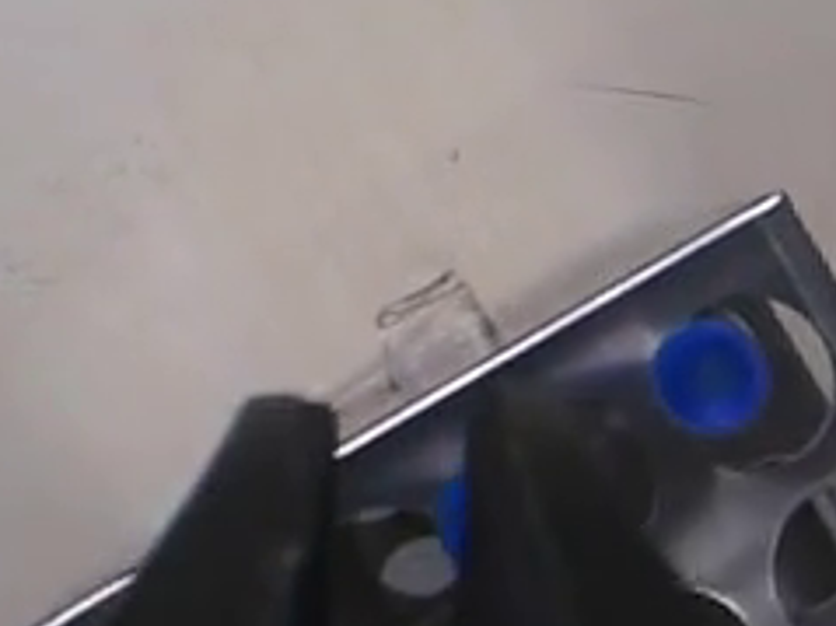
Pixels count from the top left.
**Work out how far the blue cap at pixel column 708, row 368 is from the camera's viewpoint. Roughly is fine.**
0.18 metres

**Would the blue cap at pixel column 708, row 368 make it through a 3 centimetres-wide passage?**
Yes

